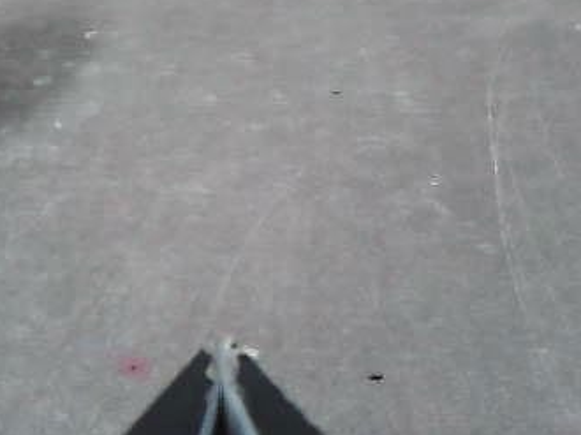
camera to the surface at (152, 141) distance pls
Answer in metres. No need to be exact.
The camera is 0.43 metres from the surface at (152, 141).
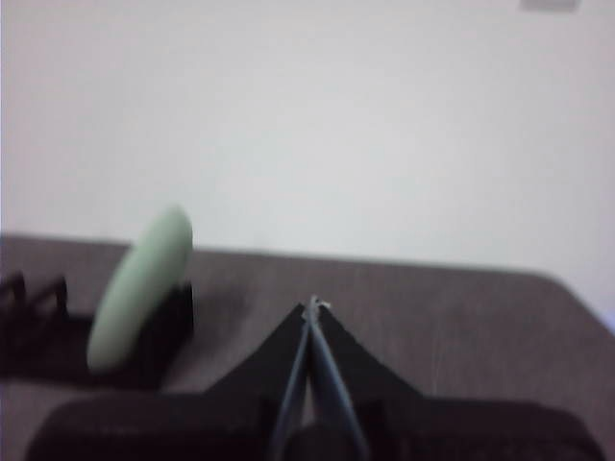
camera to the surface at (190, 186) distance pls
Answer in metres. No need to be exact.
The camera is 0.80 metres from the surface at (190, 186).
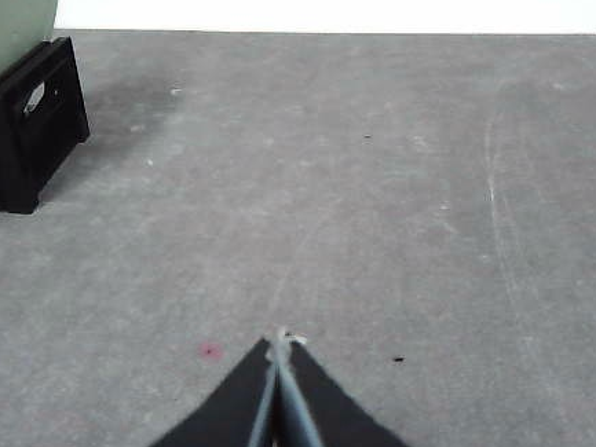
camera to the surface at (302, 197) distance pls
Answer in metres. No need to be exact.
The camera is 0.41 metres from the surface at (302, 197).
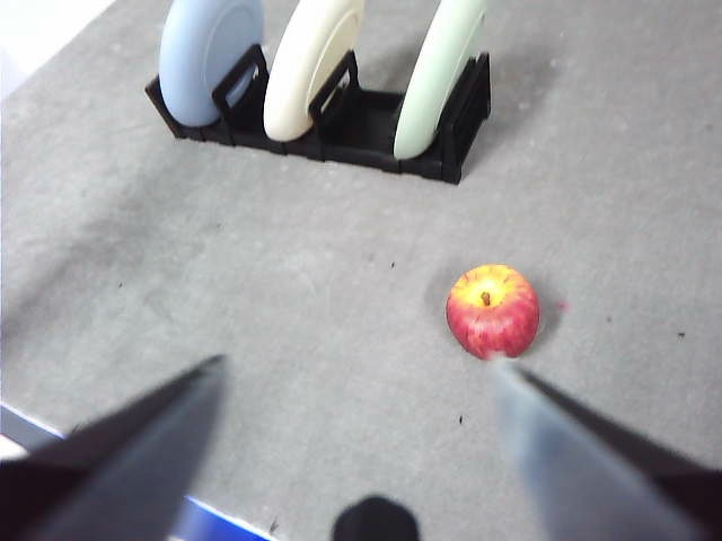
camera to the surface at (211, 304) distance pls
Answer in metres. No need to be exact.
The camera is 0.52 metres from the surface at (211, 304).
